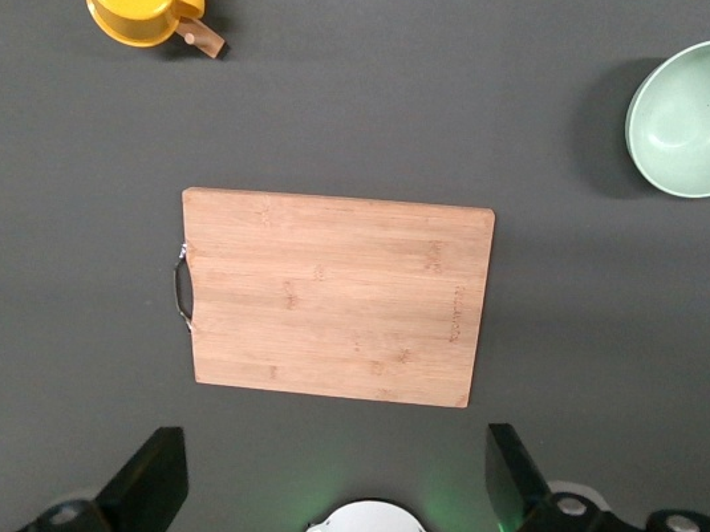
> Compare the depth of the point at (x=690, y=145) and the point at (x=677, y=411). Which is farther?
point at (x=677, y=411)
> Find the depth of the point at (x=21, y=120). Measure in centimetres. Leave out the unit.
55.3
> Distance of the point at (x=120, y=96) from the lens in centimetres? Leave out the unit.
53.5
> Say the depth of the point at (x=482, y=84). Measure in centimetres. Leave out the unit.
49.6
> Depth estimate for the point at (x=433, y=37), please. Measure in centimetres. Leave out the unit.
48.7
> What's the distance from my viewpoint to the point at (x=430, y=63) in centimetres? Leave out the unit.
49.5
